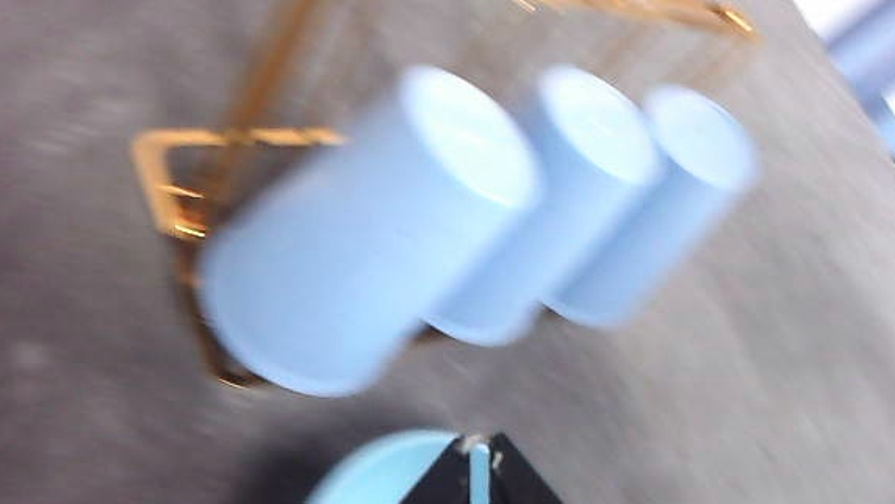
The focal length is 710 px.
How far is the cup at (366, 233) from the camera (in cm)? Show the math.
True size ≈ 12.9 cm
Endpoints: (240, 360), (496, 104)
Size in pixels = sqrt((496 - 240)^2 + (360 - 104)^2) = 362 px
Distance from the camera = focal length * true size / size in pixels = 710 * 12.9 / 362 = 25.3 cm
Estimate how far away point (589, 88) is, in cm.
28.3
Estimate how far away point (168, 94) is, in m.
0.350
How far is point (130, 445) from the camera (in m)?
0.270
